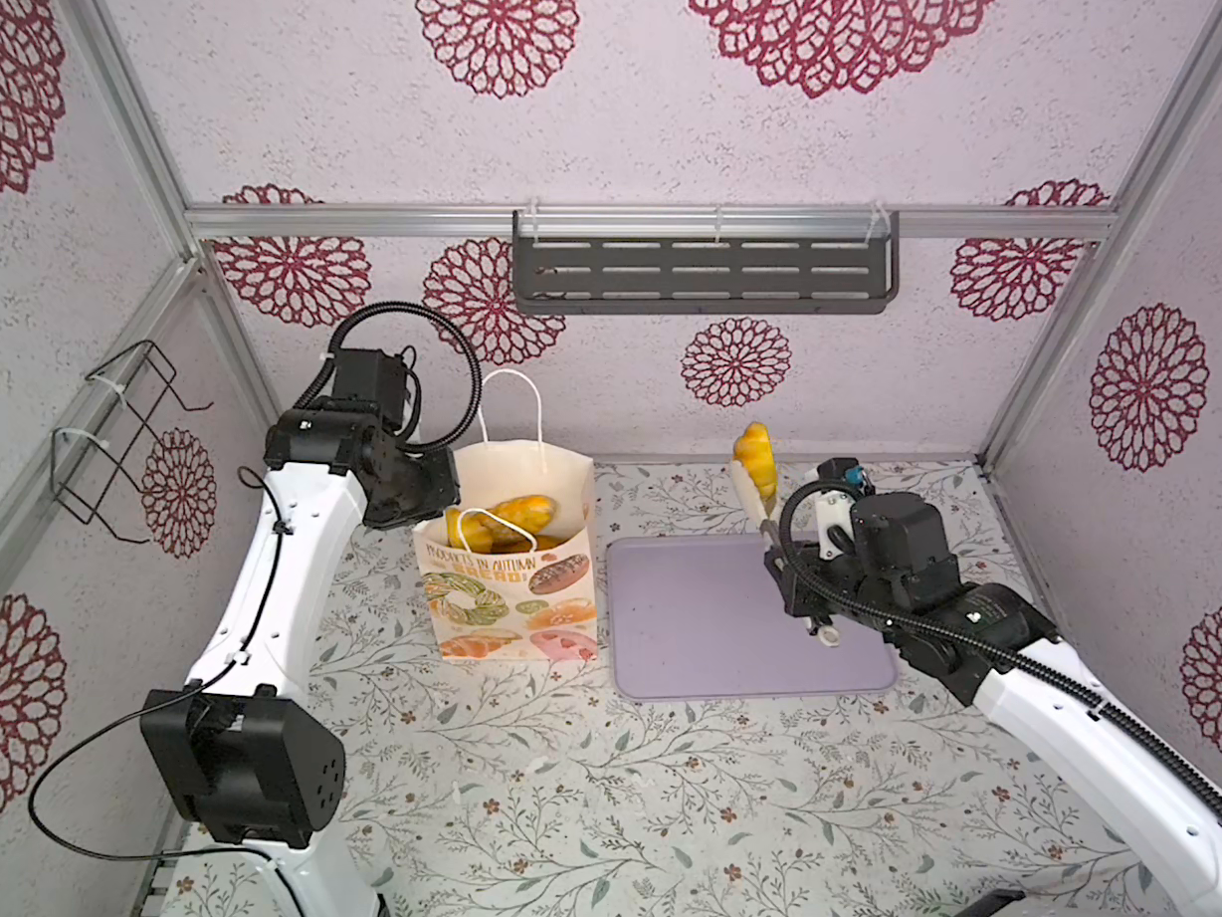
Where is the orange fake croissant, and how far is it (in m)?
(531, 510), 0.923 m
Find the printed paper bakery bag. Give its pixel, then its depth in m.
(486, 602), 0.871 m
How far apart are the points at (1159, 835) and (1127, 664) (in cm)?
63.5
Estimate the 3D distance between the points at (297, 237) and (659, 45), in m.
0.519
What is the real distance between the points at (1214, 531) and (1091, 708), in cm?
53.3
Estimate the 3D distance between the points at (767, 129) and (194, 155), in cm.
68.8
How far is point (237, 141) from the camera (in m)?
0.883
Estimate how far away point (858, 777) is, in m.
0.902
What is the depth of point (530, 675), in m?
0.985
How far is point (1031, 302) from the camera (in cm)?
107.1
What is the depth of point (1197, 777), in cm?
44.6
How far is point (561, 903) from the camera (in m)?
0.810
